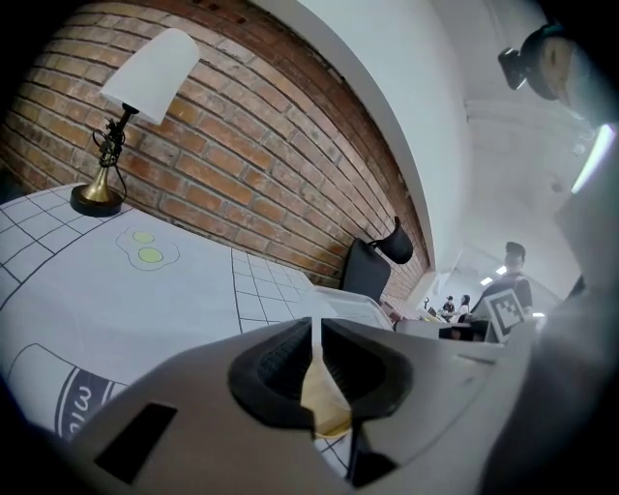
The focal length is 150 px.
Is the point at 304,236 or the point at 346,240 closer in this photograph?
the point at 304,236

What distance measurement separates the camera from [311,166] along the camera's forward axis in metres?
0.461

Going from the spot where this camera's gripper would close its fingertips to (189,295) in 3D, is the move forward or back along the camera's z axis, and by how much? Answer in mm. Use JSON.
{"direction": "forward", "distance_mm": 72}

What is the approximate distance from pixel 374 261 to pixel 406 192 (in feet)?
1.709

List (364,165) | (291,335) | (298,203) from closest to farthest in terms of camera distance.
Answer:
(291,335) < (298,203) < (364,165)

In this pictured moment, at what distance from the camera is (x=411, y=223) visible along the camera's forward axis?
1.013m

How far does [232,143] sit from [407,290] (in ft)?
7.695

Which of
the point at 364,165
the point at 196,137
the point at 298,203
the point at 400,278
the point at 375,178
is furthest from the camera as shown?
the point at 400,278

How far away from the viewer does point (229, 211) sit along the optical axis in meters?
0.395

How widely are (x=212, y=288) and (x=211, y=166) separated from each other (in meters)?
0.318

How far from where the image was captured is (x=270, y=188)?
427mm

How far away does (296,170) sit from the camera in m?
0.443

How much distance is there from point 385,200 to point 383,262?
0.355 m

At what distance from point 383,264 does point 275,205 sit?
0.683 m

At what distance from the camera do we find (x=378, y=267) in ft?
2.482

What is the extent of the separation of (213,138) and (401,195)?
0.966m

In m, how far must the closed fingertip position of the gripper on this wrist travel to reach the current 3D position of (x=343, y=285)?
0.482

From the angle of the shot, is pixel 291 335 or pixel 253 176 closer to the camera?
pixel 291 335

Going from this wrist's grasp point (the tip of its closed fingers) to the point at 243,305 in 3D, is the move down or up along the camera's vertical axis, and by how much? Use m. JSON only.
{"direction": "down", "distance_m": 0.052}

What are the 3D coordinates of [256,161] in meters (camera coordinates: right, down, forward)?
(-0.156, -0.247, 0.373)

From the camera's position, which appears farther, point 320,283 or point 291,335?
point 320,283

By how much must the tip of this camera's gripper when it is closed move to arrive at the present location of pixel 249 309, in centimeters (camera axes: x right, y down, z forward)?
(-11.9, 5.9, 12.9)

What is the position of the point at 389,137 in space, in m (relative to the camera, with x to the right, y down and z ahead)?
(0.327, -0.460, 0.484)

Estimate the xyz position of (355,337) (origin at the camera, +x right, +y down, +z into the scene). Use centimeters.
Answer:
(2.5, 5.2, 7.4)

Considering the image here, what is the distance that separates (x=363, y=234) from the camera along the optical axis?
0.748 meters

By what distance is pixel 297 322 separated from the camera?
9.7 centimetres

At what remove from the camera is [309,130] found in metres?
0.400
